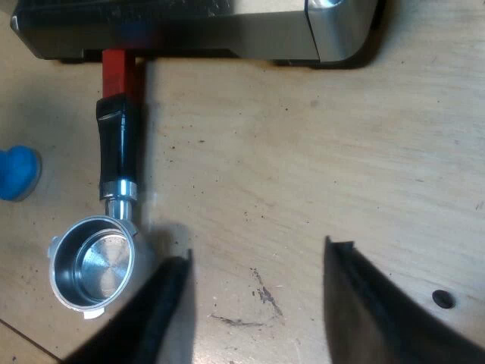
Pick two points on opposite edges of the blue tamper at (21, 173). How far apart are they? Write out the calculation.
Real size ~ 4.9 cm
Endpoints: (21, 145), (21, 200)
Size in the image = 200 - 145 = 55 px
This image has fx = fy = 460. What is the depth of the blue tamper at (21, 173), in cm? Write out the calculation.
Depth = focal length * real size / size in the image = 460 * 4.9 / 55 = 41.0 cm
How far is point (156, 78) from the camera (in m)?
0.373
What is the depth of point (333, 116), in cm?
28.0
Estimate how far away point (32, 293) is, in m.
0.360
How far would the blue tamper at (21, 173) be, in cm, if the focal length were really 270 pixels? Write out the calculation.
Depth = focal length * real size / size in the image = 270 * 4.9 / 55 = 24.1 cm
